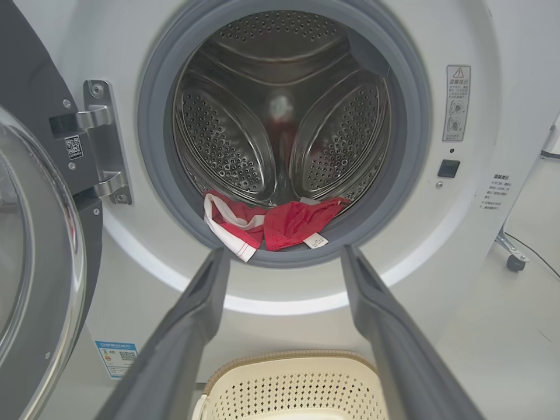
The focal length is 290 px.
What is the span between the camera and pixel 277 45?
0.489 m

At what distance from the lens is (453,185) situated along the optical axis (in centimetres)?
32.9

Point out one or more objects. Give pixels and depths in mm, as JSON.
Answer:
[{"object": "steel drum", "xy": [280, 105], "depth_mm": 555}]

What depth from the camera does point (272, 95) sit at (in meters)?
0.539

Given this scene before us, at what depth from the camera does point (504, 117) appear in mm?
277

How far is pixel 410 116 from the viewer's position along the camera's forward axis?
0.288 m

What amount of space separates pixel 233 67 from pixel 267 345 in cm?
46.3

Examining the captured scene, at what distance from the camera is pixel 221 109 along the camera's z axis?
1.834 feet

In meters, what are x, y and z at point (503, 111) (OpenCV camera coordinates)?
(0.221, -0.097, 0.275)

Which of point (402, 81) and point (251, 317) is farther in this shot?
point (251, 317)

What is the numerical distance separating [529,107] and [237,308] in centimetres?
40.1

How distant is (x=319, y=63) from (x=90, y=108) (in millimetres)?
398

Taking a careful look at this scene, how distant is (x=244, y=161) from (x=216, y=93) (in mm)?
149

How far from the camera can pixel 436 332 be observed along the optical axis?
1.418 feet

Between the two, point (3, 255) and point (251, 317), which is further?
point (251, 317)

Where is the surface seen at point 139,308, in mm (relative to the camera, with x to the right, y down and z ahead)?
(-189, 133, 386)

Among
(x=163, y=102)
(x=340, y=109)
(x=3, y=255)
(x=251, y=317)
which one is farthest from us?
(x=340, y=109)

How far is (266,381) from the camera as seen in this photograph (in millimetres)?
405
